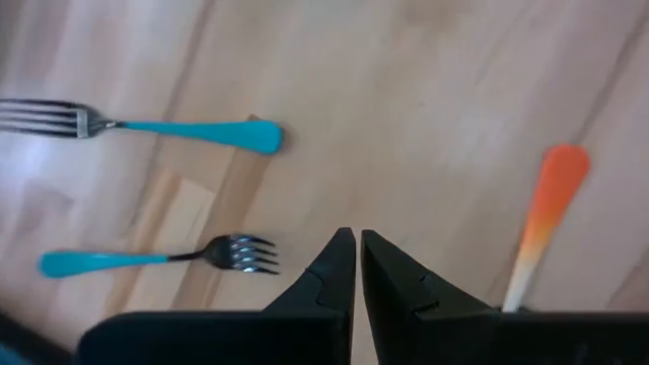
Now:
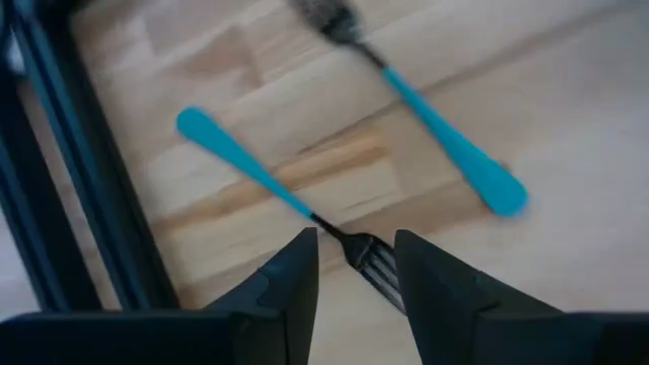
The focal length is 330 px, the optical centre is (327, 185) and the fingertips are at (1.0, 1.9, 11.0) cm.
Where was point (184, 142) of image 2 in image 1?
[61, 281]
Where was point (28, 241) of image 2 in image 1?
out of view
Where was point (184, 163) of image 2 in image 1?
[72, 296]
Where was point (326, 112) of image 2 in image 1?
[124, 182]
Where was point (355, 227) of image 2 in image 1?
[204, 241]
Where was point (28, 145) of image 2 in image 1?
out of view
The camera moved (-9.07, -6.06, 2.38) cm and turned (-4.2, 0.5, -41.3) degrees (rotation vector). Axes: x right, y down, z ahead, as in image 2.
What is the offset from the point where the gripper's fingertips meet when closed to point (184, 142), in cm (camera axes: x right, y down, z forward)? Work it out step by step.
Match in image 1: (61, 281)
Lens distortion: small
Without the rotation = (61, 281) rotated by (4.2, -0.5, 41.3) degrees = (67, 57)
Parallax in x = 67 - 184 = -117 px
Pixels from centre = 67 - 327 = -260 px
Depth = (focal length * move right - pixels from centre * move ahead) / parallax = (330 * (-9.07) - (-260) * 2.38) / (-117) = (-2993.1 - (-618.8)) / (-117) = -2374.3 / (-117) = 20.3 cm
Right of the camera = (x - centre x) * depth / focal length = (184 - 327) * 20.3 / 330 = -8.8 cm
Down from the camera = (y - centre y) * depth / focal length = (142 - 185) * 20.3 / 330 = -2.6 cm
Offset = (right, down, depth) - fingertips = (-8.8, -2.6, 20.3) - (1.0, 1.9, 11.0) = (-9.8, -4.5, 9.3) cm
Would closing now pinch that exact spot? no
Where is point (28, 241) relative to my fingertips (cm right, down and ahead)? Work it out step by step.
Match in image 1: out of view, so can't triangulate
Depth by eye ~ 20.4 cm
Right of the camera ~ -18.7 cm
Down from the camera ~ 3.5 cm
Offset = (right, down, depth) - fingertips = (-18.7, 3.5, 20.4) - (1.0, 1.9, 11.0) = (-19.7, 1.6, 9.4) cm
Would closing now pinch that exact spot? no
